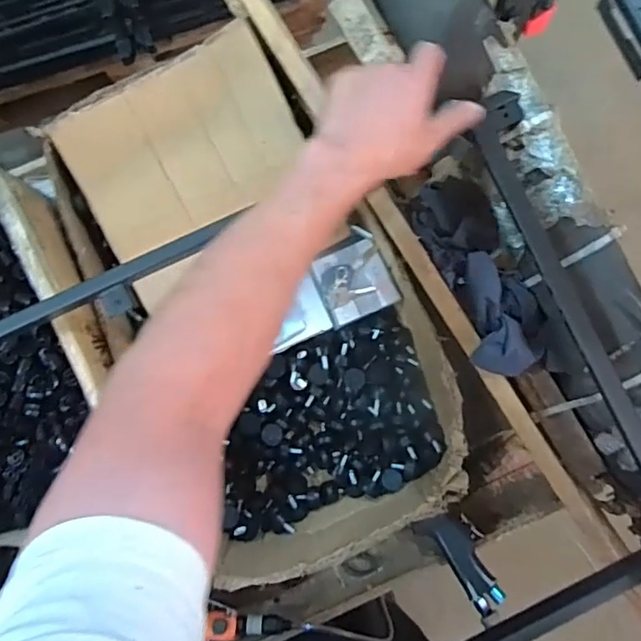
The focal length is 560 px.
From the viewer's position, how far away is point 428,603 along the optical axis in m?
1.359

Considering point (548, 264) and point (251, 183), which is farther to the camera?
point (251, 183)

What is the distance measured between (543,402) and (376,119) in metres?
0.359

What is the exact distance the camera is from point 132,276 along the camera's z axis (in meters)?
0.560

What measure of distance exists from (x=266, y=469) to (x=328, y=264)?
11.19 inches

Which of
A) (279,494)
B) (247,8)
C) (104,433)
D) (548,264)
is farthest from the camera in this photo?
(279,494)

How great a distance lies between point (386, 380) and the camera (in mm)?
714

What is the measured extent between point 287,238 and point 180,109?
1.003ft

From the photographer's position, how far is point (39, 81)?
141.4cm

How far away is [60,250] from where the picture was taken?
611 mm

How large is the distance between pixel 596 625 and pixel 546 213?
4.518ft

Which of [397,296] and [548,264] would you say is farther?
[397,296]

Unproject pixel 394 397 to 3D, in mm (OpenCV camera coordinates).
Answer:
(96, 100, 724)

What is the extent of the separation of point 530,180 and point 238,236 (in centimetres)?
34.5

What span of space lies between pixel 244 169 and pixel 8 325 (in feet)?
0.964

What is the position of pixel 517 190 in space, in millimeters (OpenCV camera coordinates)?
(195, -129, 552)

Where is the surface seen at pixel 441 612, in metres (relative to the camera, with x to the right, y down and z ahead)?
(0.291, 0.702, 1.339)

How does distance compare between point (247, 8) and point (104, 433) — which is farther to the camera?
point (247, 8)

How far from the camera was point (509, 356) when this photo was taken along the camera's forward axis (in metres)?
0.563

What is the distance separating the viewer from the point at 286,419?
0.728m

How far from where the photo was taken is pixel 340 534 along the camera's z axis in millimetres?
664

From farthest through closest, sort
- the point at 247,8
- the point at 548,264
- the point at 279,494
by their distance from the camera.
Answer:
1. the point at 279,494
2. the point at 247,8
3. the point at 548,264

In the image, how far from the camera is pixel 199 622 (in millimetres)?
289
